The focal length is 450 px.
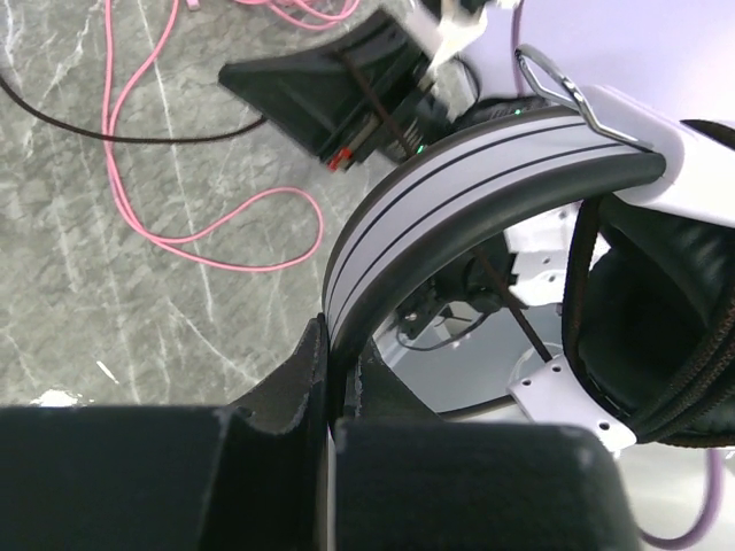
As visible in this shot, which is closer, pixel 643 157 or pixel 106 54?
pixel 643 157

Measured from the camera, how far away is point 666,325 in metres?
0.166

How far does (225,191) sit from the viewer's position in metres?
0.448

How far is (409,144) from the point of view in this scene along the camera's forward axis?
326 mm

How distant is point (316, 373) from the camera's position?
10.0cm

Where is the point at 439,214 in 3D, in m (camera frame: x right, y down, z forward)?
(0.016, -0.014, 0.098)

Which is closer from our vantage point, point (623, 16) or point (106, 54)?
point (106, 54)

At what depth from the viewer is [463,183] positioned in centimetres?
10.1

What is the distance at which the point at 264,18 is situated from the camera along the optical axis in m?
0.471

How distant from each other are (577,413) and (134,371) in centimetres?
36.2

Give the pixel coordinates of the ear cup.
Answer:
(660, 327)

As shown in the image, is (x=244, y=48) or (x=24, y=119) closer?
(x=24, y=119)

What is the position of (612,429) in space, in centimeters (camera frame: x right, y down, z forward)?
(10.2, 6.3, 18.5)

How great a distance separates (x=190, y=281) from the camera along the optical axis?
16.84 inches

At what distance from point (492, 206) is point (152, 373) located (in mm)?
398

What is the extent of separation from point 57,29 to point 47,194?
0.134 m

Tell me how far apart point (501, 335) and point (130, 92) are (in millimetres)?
616

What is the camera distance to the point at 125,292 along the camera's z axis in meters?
0.393
